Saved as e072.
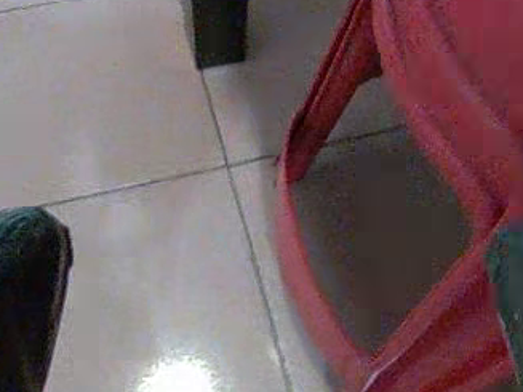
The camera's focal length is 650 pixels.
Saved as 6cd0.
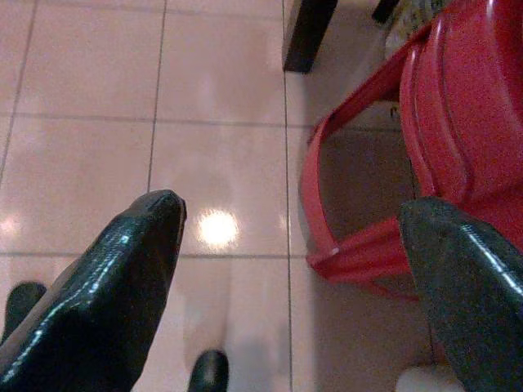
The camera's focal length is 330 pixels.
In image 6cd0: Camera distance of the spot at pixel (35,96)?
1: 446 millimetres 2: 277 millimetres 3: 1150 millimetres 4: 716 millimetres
4
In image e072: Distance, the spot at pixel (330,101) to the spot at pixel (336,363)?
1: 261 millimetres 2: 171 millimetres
1
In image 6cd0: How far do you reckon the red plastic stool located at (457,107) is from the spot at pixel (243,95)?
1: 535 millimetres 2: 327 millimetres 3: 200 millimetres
1
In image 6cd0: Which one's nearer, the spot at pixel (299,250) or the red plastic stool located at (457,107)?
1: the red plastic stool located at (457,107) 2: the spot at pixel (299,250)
1
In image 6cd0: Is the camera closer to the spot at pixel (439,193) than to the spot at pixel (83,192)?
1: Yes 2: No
1
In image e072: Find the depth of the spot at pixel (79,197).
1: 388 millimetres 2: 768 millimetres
2
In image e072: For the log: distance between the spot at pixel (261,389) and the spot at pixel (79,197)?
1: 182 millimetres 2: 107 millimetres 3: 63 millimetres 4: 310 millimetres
4
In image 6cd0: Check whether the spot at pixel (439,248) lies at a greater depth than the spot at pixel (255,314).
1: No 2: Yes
1
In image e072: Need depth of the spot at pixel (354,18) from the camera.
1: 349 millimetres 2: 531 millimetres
2
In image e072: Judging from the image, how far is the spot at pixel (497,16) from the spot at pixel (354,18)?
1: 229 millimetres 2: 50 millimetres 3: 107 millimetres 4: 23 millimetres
1
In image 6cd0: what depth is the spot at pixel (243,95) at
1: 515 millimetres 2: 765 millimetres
2
